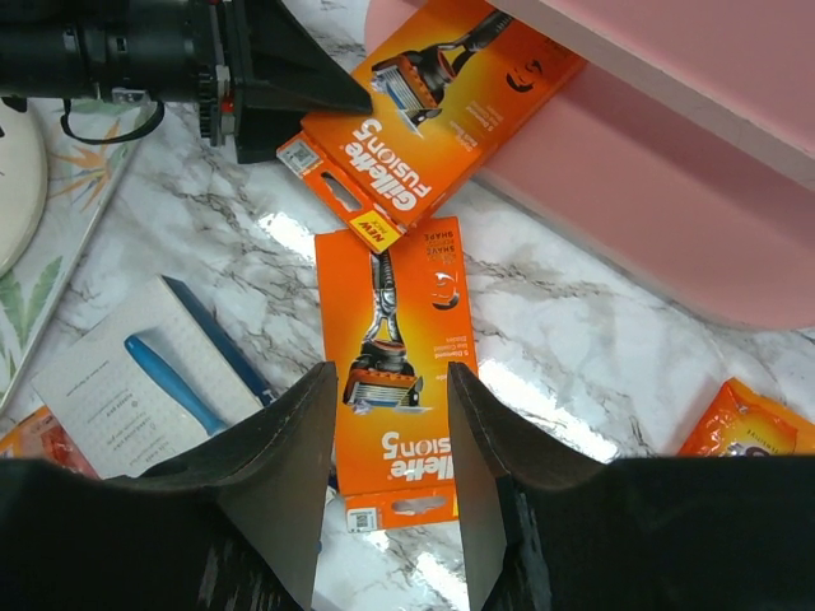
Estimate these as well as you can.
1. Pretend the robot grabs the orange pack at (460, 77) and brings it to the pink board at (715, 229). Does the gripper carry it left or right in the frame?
right
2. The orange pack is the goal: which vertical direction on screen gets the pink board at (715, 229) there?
up
